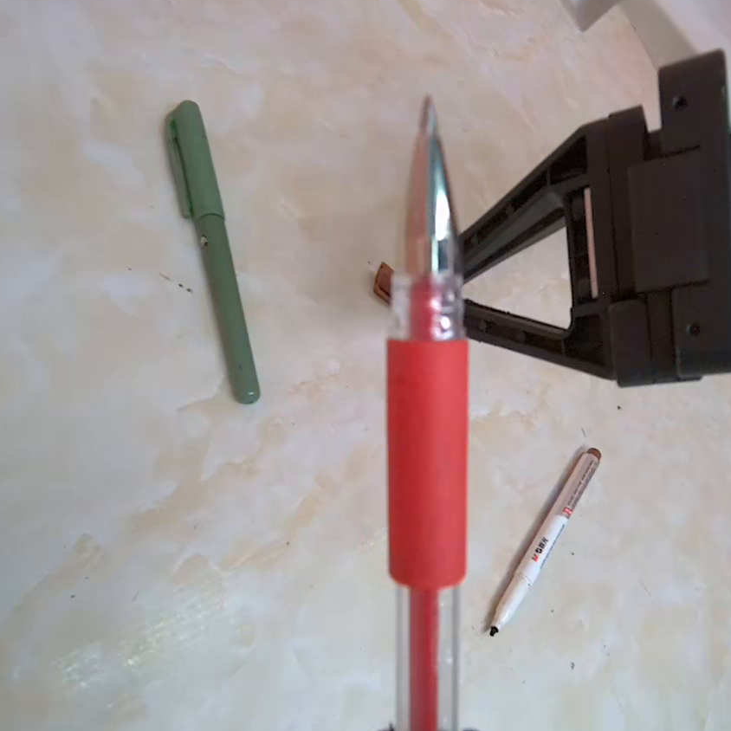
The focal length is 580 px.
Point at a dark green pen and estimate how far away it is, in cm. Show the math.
Pixel: (185, 125)
Edge pixels: (178, 106), (247, 402)
Size in pixels = sqrt((247 - 178)**2 + (402 - 106)**2) = 304 px
Real size ~ 13.6 cm
Distance from the camera = focal length * real size / size in pixels = 580 * 13.6 / 304 = 25.9 cm
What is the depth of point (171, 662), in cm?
19.9
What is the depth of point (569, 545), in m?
0.320
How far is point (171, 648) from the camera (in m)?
0.200
